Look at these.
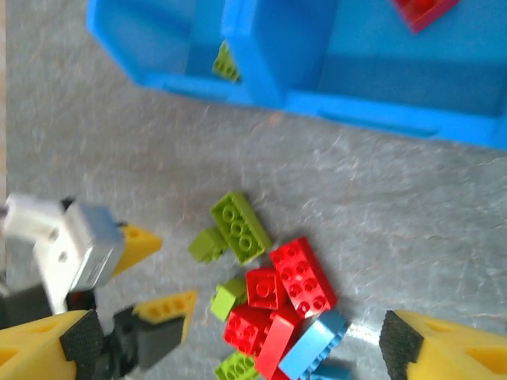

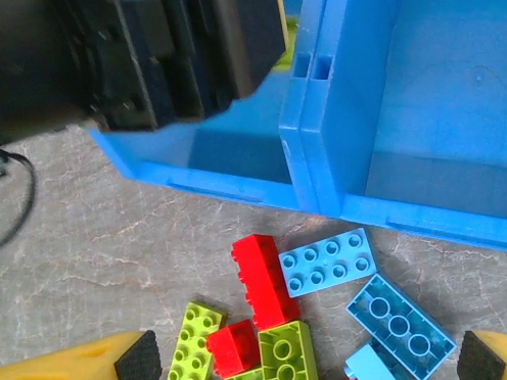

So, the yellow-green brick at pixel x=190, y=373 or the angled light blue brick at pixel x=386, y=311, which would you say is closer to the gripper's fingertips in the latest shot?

the angled light blue brick

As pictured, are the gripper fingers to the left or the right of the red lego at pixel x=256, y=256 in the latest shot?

right

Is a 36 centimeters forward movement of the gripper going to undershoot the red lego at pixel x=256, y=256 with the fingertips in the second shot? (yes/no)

no

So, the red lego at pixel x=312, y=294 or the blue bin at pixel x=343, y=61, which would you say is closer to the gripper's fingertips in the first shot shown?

the red lego

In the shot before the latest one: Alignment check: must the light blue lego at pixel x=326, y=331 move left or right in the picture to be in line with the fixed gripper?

left

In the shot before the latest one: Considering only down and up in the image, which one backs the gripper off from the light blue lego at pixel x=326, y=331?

up

